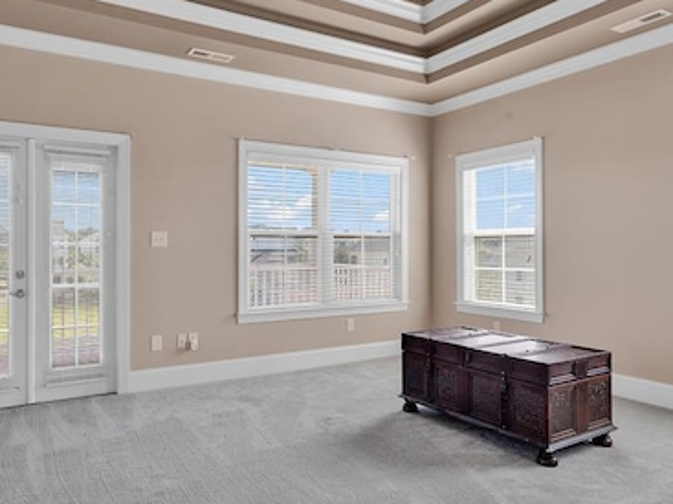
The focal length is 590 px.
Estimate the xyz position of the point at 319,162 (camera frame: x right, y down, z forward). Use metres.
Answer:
(-0.17, -0.91, 5.89)

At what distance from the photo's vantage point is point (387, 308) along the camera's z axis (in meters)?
6.39

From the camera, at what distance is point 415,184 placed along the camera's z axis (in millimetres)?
6596

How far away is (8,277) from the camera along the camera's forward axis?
4.46 metres

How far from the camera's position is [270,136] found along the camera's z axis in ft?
18.3

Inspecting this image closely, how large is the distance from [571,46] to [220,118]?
3.03 meters

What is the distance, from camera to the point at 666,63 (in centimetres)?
442

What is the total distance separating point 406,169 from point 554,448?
3691mm

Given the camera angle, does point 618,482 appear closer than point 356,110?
Yes

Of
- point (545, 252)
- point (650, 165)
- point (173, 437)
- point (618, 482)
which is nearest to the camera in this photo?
point (618, 482)

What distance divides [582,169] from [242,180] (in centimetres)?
297

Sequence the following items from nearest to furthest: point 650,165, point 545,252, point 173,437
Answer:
point 173,437, point 650,165, point 545,252

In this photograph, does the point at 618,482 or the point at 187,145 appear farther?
the point at 187,145

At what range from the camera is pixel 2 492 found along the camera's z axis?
3.02m

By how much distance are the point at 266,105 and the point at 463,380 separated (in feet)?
10.2

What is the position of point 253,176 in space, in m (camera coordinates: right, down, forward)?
(-0.78, -0.71, 5.52)

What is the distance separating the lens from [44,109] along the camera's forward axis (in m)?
4.48

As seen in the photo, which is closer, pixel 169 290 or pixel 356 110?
pixel 169 290

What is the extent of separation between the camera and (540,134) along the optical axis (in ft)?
17.8

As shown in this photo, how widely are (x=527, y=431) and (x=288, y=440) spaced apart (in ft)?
4.72

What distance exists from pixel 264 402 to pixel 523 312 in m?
2.57

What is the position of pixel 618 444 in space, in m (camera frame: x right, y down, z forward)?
(1.72, 1.17, 3.74)

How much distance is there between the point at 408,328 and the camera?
6.55 m
